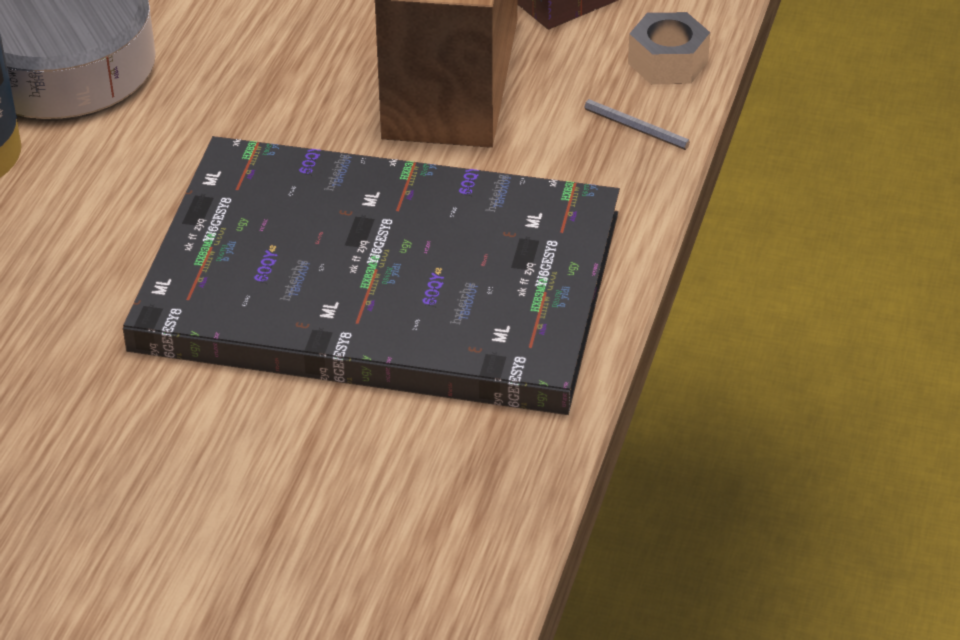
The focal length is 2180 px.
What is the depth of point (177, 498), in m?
0.811
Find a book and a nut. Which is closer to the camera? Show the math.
Book: at (379, 274), depth ≈ 88.0 cm
Nut: at (668, 48), depth ≈ 98.4 cm
Depths: 88.0 < 98.4
Answer: book
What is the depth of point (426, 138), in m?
0.960
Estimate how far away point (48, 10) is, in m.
0.977
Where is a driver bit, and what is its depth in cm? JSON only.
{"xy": [637, 124], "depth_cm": 96.5}
